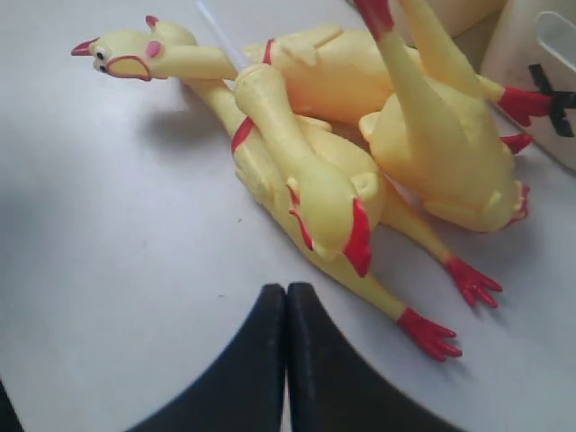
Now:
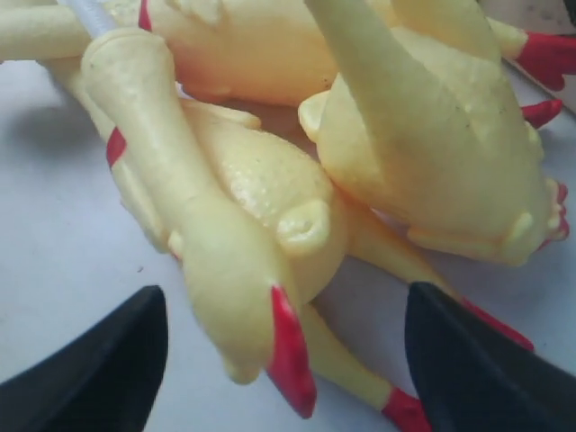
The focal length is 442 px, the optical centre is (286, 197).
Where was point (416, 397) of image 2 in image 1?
[421, 315]
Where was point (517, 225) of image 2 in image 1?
[491, 199]
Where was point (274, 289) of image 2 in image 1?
[354, 198]
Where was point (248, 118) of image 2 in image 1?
[326, 125]
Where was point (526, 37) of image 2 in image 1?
[503, 89]
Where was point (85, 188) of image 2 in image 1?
[203, 166]
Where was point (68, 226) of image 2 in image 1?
[191, 190]
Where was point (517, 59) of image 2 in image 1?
[497, 102]
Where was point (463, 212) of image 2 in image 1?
[458, 184]
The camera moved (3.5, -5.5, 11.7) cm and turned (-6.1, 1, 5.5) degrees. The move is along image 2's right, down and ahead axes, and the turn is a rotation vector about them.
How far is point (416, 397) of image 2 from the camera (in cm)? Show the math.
Same point in image 1: (421, 315)
Lens distortion: small
Without the rotation = (421, 315) rotated by (6.1, -1, -5.5) degrees = (418, 253)
Parallax in y = 253 - 397 = -144 px
Pixels from centre = 253 - 197 = 56 px
Depth = (focal length × move down - pixels from centre × move ahead) / parallax = (442 × (-5.5) - 56 × 11.7) / (-144) = (-2431 - 655.2) / (-144) = -3086.2 / (-144) = 21.4 cm
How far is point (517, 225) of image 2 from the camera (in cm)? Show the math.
Same point in image 1: (491, 199)
Lens distortion: small
Without the rotation = (491, 199) rotated by (6.1, -1, -5.5) degrees = (480, 133)
Parallax in y = 133 - 225 = -92 px
Pixels from centre = 133 - 197 = -64 px
Depth = (focal length × move down - pixels from centre × move ahead) / parallax = (442 × (-5.5) - (-64) × 11.7) / (-92) = (-2431 - (-748.8)) / (-92) = -1682.2 / (-92) = 18.3 cm
